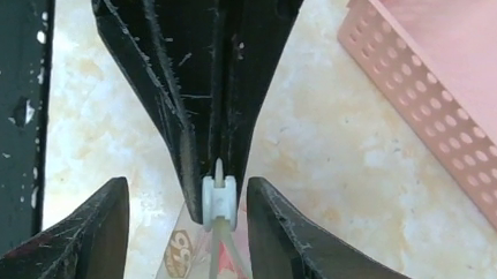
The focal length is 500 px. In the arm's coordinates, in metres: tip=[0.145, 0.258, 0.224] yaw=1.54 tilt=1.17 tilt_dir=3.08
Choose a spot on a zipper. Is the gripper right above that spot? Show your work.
Zipper: pixel (217, 198)
Spot straight below the gripper: (187, 189)
Gap right in the picture ≈ 0.008 m
Gap up in the picture ≈ -0.004 m
Picture right, in the arm's axes = (cos(yaw), sin(yaw)) = (cos(1.54), sin(1.54)) = (0.031, 1.000)
Picture up, in the arm's axes = (-sin(yaw), cos(yaw)) = (-1.000, 0.031)
Move = gap right × picture right + gap up × picture up = 0.008 × (0.031, 1.000) + (-0.004) × (-1.000, 0.031) = (0.004, 0.008) m
Goal = tip + move = (0.145, 0.258) + (0.004, 0.008) = (0.149, 0.266) m
Length of the move = √(0.004² + 0.008²) = 0.009 m
Lined up (within 0.02 m)? 0.009 < 0.02, so yes
